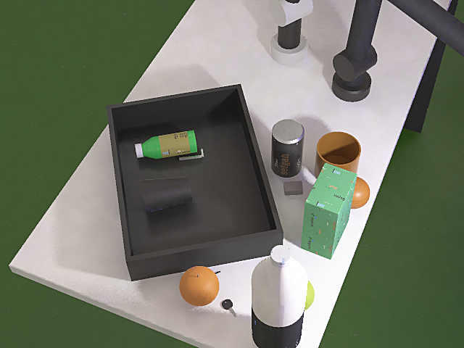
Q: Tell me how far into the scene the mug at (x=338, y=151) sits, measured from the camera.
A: The mug at (x=338, y=151) sits 1.55 m from the camera.
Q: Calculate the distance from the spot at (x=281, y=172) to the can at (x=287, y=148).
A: Between the spot at (x=281, y=172) and the can at (x=287, y=148), the distance is 0.09 m.
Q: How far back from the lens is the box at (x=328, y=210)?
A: The estimated depth of the box at (x=328, y=210) from the camera is 1.29 m.
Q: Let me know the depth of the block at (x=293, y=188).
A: The image puts the block at (x=293, y=188) at a depth of 1.50 m.
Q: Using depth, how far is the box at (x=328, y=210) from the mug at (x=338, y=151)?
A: As the crow flies, the box at (x=328, y=210) to the mug at (x=338, y=151) is 0.29 m.
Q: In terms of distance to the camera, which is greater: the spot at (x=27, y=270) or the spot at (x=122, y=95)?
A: In terms of distance to the camera, between the spot at (x=27, y=270) and the spot at (x=122, y=95) the larger belongs to the spot at (x=122, y=95).
